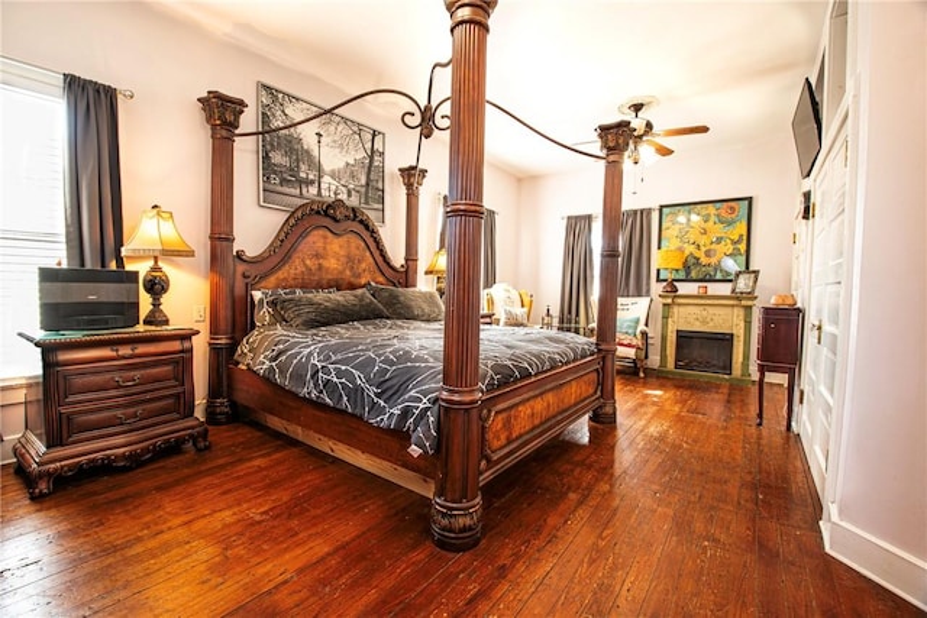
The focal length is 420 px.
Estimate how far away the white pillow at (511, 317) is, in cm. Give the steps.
Edges: (500, 316), (526, 316)
Actual size ≈ 35.7 cm
Apparent size = 526 − 500 = 26 px
Depth = focal length × actual size / apparent size = 420 × 35.7 / 26 = 576.7 cm
